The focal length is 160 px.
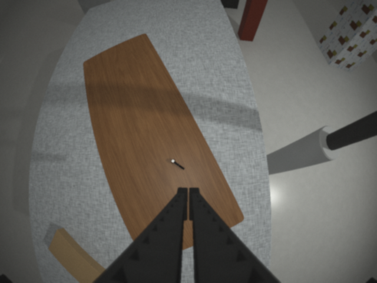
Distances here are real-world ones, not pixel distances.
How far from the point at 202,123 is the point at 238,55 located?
0.761 feet

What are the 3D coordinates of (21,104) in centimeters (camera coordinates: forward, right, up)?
(123.6, -212.3, 46.6)

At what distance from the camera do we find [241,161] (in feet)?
1.012

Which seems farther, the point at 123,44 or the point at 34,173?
the point at 123,44

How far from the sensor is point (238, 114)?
336 millimetres

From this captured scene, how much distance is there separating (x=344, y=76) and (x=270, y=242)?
243.8 centimetres

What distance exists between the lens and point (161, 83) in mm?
358

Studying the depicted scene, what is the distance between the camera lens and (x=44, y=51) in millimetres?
1488

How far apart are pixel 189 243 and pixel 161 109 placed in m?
0.275

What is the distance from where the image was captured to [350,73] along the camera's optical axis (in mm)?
1350

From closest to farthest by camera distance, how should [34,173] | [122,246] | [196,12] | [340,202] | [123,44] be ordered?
[122,246] → [34,173] → [123,44] → [196,12] → [340,202]

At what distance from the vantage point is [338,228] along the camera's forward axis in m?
0.863

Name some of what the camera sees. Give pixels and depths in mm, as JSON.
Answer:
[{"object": "bolt", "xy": [176, 164], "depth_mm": 302}, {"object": "box", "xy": [74, 257], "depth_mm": 224}]

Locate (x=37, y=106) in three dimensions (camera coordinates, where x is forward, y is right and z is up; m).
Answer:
(1.207, -1.640, 0.375)

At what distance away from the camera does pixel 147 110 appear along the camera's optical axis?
339 millimetres

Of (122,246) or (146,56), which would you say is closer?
(122,246)

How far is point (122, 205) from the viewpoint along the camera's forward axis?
0.285 metres

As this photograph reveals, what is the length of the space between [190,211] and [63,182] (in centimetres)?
35.6
